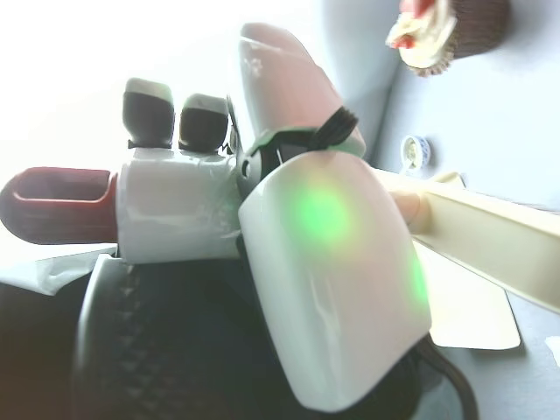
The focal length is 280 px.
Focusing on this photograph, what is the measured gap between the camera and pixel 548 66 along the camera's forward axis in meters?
0.17

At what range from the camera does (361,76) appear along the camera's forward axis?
329 millimetres

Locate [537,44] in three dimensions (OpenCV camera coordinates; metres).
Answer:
(0.172, -0.122, 0.173)

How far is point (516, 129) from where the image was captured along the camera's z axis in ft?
0.66

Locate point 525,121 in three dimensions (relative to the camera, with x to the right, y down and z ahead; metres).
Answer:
(0.179, -0.077, 0.194)

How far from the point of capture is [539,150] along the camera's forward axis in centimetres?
18.9

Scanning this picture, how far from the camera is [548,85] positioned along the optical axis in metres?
0.17

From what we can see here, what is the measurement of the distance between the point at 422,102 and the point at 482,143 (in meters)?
0.10

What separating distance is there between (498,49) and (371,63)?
14.1 cm

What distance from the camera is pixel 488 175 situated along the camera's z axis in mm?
237

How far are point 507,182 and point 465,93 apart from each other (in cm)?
8.9

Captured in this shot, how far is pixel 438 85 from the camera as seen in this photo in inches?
10.76

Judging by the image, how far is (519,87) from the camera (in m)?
0.19

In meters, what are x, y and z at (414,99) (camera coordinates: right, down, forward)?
(0.154, -0.146, 0.317)

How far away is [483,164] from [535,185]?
52 mm

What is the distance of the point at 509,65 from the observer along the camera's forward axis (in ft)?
0.64

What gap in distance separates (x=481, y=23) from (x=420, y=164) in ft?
0.48
